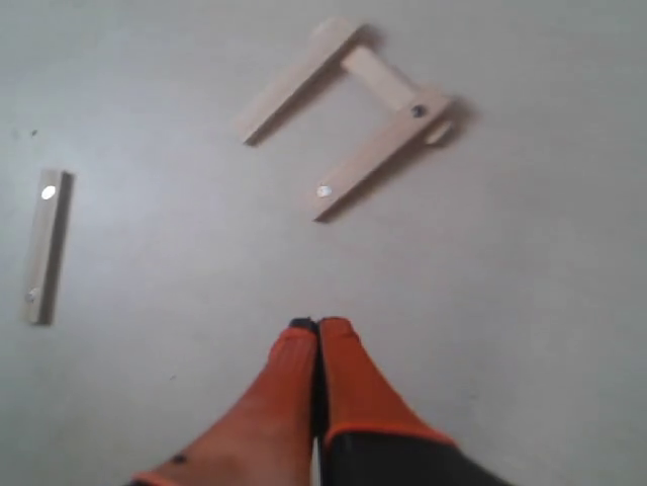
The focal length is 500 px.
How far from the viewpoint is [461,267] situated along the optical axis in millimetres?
281

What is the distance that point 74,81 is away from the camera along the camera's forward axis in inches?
15.00

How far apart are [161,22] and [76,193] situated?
0.458 ft

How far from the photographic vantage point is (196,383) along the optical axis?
12.10 inches

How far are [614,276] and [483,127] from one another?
0.350 feet

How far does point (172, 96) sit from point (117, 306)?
149 mm

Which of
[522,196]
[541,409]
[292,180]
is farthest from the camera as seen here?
[292,180]

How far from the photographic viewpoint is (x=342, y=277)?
0.30m

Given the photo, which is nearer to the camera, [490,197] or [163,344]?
[490,197]

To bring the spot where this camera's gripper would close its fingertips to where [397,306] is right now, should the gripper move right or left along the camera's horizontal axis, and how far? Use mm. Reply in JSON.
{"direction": "right", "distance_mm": 44}

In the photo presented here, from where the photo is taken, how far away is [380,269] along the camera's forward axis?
0.959 ft

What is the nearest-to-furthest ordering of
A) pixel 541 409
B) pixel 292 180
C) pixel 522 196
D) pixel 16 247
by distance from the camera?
pixel 541 409 → pixel 522 196 → pixel 292 180 → pixel 16 247

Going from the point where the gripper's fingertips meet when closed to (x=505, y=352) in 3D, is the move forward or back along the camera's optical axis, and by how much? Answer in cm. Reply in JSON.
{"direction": "forward", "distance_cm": 14.6}

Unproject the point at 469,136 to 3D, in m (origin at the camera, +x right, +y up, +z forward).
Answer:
(0.087, 0.051, 0.295)

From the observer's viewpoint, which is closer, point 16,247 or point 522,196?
point 522,196

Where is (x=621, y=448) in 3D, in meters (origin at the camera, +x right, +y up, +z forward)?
(0.146, -0.110, 0.245)

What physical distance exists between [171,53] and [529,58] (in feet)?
0.79

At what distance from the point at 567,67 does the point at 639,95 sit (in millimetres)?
41

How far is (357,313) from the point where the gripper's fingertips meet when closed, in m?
0.17

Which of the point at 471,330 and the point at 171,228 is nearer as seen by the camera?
the point at 471,330

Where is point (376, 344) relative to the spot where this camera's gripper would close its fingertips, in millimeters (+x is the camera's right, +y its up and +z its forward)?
(32, -38, 164)

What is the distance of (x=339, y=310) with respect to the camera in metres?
0.29

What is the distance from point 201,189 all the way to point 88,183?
3.52 inches

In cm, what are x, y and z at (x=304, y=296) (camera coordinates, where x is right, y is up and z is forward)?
(-1.0, -4.5, 30.1)

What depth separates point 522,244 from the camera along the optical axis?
0.28 m

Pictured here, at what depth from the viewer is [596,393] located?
0.25 metres

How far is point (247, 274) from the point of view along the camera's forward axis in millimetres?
313
